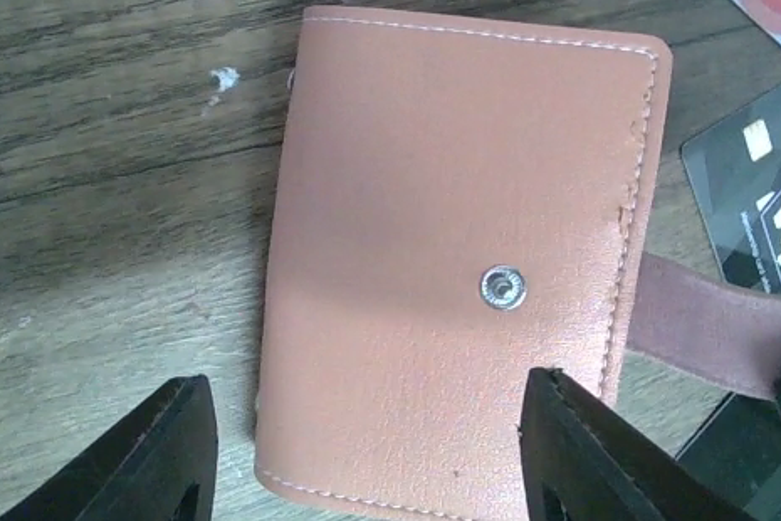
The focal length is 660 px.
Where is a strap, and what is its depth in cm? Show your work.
Position in the image: (726, 335)
Edges: (742, 393), (762, 294)
Size in pixels = √((762 − 742)² + (393 − 294)²) = 101 px
True size ≈ 1.9 cm
Depth = focal length × true size ÷ size in pixels = 660 × 1.9 ÷ 101 = 12.4 cm
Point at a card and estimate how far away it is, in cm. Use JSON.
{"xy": [768, 184], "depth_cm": 19.8}
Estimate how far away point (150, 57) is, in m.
0.143
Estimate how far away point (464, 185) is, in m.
0.131
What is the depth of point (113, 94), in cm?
14.1
